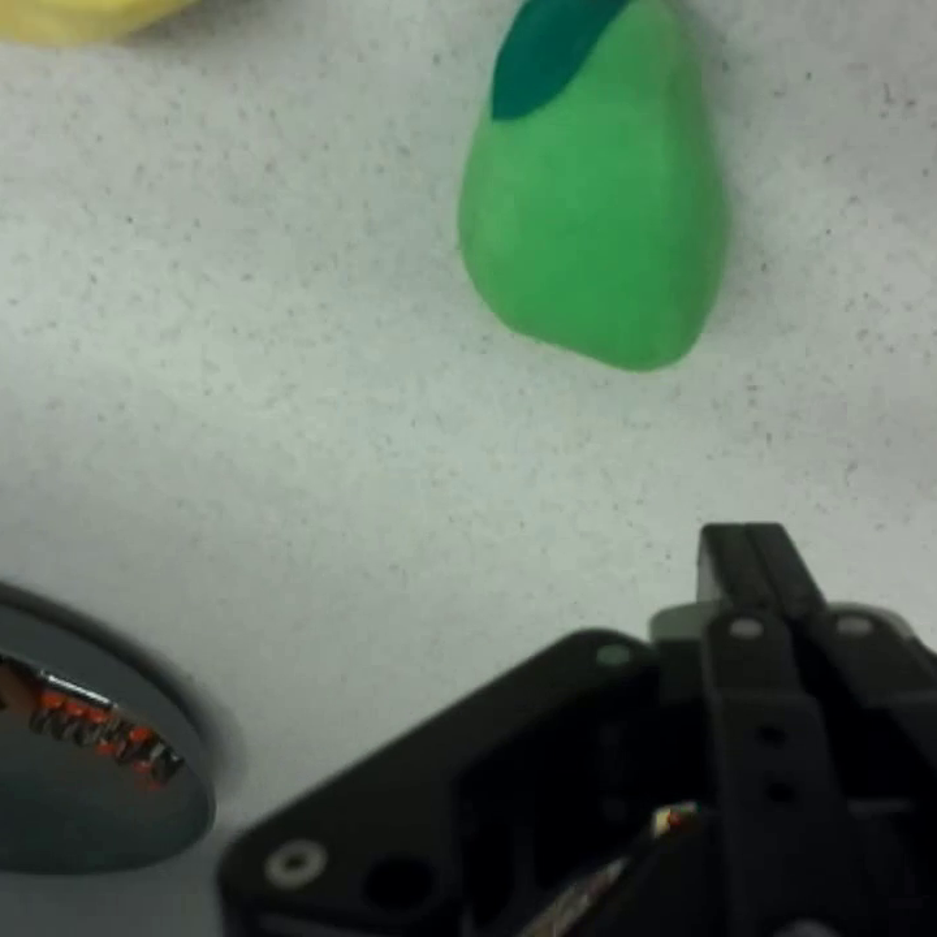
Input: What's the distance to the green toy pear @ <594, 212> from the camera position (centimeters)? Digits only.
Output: 19.8
